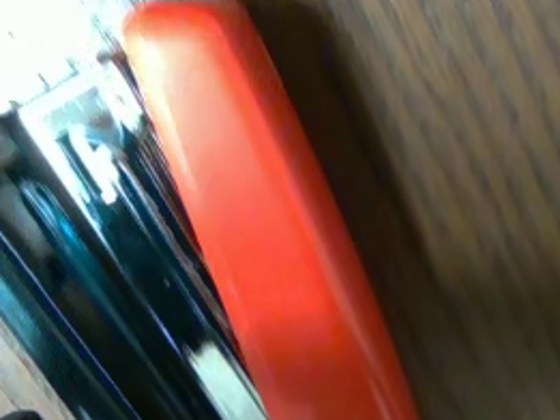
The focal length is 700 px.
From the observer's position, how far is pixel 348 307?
7.9 cm

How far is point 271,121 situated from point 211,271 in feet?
0.058

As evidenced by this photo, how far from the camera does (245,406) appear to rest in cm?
8.7

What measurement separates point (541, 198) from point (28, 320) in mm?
66

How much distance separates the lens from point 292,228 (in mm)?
75

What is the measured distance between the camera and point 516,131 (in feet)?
0.291

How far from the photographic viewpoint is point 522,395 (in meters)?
0.103

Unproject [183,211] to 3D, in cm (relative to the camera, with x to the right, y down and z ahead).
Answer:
(-1.1, 0.0, 7.9)

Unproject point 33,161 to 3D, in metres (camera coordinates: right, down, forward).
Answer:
(-0.027, -0.005, 0.080)

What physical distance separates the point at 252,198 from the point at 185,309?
1.8cm

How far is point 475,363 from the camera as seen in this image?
0.102m

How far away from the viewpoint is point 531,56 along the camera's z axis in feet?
0.279

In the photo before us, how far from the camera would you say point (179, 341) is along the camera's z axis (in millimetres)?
85

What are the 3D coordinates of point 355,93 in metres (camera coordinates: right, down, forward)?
(0.010, -0.015, 0.088)

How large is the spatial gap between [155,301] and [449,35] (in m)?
0.048

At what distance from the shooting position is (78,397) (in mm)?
87

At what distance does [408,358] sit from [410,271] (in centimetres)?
1.5

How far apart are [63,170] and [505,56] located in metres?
0.055
